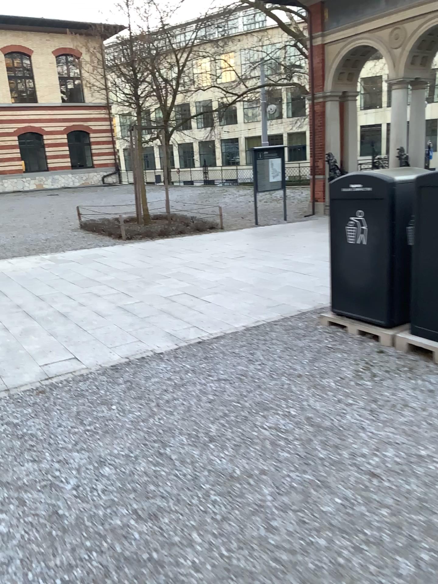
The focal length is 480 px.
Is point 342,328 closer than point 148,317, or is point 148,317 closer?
point 342,328

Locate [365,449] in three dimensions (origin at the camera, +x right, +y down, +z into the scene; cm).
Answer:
(79, 88, 259)

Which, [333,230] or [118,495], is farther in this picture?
[333,230]

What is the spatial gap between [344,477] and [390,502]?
0.80 ft

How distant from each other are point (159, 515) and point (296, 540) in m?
0.61

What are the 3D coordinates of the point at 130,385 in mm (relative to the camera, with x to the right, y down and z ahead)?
(-637, 724, 3496)

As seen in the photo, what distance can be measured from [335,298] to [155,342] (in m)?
1.71

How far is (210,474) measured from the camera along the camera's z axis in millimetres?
2438

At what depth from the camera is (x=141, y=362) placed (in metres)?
3.92

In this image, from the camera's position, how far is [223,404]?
10.3 ft

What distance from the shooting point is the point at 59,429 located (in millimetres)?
2930

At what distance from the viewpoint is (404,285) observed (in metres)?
4.00

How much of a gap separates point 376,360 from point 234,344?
1.18 m

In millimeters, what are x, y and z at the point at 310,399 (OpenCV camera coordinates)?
(601, 741, 3148)

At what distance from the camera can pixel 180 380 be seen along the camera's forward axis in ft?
11.6

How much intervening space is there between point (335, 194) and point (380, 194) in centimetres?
45

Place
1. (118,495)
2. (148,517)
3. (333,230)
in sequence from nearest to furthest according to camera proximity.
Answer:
(148,517) < (118,495) < (333,230)

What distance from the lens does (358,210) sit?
399cm

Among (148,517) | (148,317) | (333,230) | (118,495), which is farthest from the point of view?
(148,317)

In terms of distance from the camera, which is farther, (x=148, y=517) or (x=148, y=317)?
(x=148, y=317)

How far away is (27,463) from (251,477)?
1.21m

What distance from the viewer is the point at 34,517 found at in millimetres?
2178

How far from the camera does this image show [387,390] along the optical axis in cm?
322
